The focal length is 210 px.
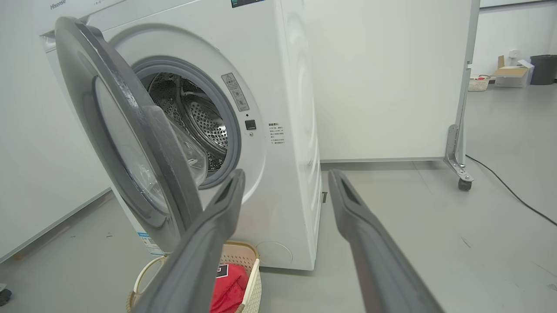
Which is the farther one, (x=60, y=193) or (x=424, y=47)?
(x=60, y=193)

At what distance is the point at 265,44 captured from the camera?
0.361 meters

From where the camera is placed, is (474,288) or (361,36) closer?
(474,288)

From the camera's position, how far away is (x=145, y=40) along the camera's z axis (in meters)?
0.399

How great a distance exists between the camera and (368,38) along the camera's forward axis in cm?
82.7

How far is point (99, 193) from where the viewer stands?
1309mm

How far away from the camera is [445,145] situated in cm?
93.7

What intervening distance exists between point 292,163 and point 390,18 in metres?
0.738

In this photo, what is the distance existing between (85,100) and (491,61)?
3449mm

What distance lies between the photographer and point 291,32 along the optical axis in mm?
415

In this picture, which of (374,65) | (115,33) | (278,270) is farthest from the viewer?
(374,65)

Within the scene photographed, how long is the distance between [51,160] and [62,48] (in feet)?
4.056

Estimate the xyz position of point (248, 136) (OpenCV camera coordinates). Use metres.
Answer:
(-0.058, -0.041, 0.468)

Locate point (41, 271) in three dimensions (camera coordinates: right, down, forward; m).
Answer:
(-0.941, 0.469, 0.810)

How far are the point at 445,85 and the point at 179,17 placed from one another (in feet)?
3.175

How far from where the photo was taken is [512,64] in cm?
216.9

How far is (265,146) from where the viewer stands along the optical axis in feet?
1.478

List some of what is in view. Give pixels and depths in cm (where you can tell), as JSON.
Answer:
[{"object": "dark bin", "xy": [544, 69]}, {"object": "steel drum", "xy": [196, 113], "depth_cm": 51.4}, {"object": "door", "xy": [109, 87]}]
